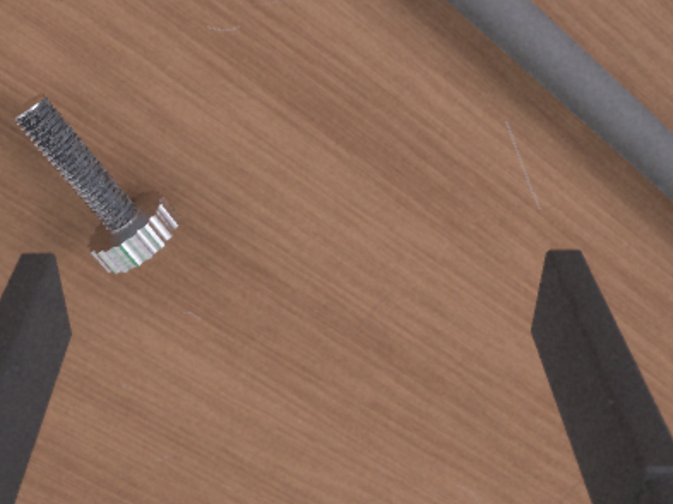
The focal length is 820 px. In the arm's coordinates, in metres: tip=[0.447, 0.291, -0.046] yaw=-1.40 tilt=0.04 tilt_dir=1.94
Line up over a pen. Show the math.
Pen: pixel (603, 103)
Going straight down, the gripper lands at: (308, 141)
Offset right in the picture ≈ 0.055 m
Offset up in the picture ≈ 0.015 m
Picture right, in the arm's axes = (cos(yaw), sin(yaw)) = (cos(-1.40), sin(-1.40)) = (0.170, -0.985)
Picture up, in the arm's axes = (-sin(yaw), cos(yaw)) = (0.985, 0.170)
Move = offset right * picture right + offset up * picture up = 0.055 * (0.170, -0.985) + 0.015 * (0.985, 0.170) = (0.024, -0.052) m
New position = tip + move = (0.447, 0.291) + (0.024, -0.052) = (0.471, 0.239) m
Distance to move = sqrt(0.024^2 + (-0.052)^2) = 0.057 m
Lined up to begin with (within 0.02 m)? 0.057 >= 0.02, so no
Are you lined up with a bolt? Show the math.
Bolt: pixel (120, 216)
Going straight down, the gripper lands at: (308, 141)
Offset right in the picture ≈ -0.037 m
Offset up in the picture ≈ -0.011 m
Picture right, in the arm's axes = (cos(yaw), sin(yaw)) = (cos(-1.40), sin(-1.40)) = (0.170, -0.985)
Picture up, in the arm's axes = (-sin(yaw), cos(yaw)) = (0.985, 0.170)
Move = offset right * picture right + offset up * picture up = -0.037 * (0.170, -0.985) + (-0.011) * (0.985, 0.170) = (-0.017, 0.035) m
New position = tip + move = (0.447, 0.291) + (-0.017, 0.035) = (0.430, 0.326) m
Distance to move = sqrt((-0.017)^2 + 0.035^2) = 0.039 m
Lined up (within 0.02 m)? 0.039 >= 0.02, so no
